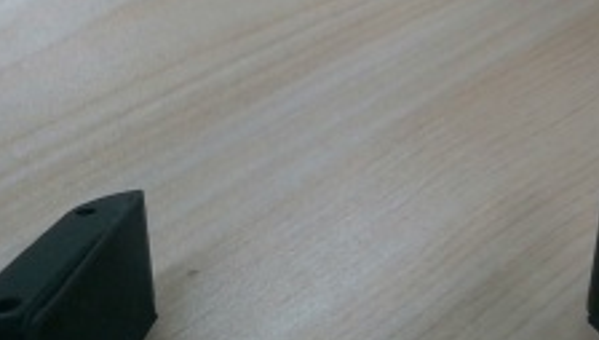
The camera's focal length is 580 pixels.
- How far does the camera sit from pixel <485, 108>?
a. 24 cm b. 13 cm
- b. 13 cm
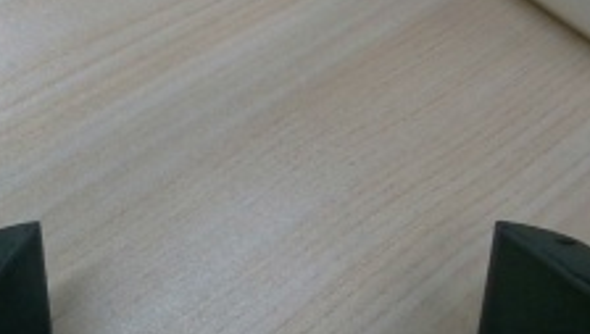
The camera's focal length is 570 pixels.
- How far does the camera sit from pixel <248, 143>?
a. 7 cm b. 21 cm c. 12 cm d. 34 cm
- c. 12 cm
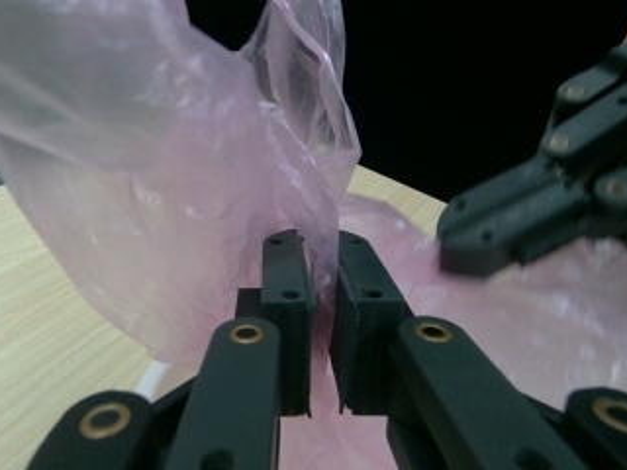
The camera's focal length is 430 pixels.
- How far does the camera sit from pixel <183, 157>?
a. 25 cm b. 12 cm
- b. 12 cm
